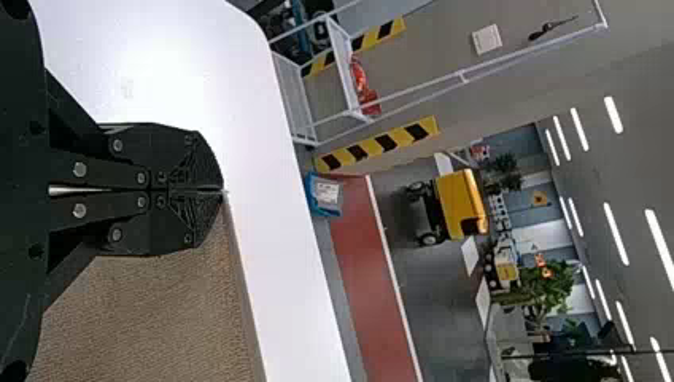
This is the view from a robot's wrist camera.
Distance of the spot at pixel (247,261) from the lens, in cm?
About 36.4 centimeters.
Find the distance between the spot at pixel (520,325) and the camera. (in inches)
Looks like 322.8 inches.
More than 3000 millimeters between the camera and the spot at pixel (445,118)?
no
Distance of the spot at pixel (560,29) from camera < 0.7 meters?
no
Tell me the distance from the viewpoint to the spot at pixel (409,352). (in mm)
Roughly 2823 millimeters from the viewpoint.
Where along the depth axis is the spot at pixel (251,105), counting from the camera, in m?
The camera is 0.442 meters from the spot at pixel (251,105).
